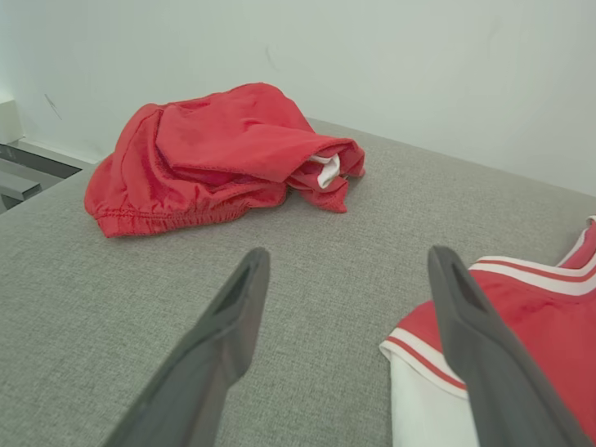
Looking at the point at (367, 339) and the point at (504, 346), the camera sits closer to the point at (504, 346).
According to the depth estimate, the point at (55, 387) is 192 mm from the camera.
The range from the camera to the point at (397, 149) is 443 mm.
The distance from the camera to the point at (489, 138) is 579 mm.
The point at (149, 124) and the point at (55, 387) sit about 182 mm from each other.
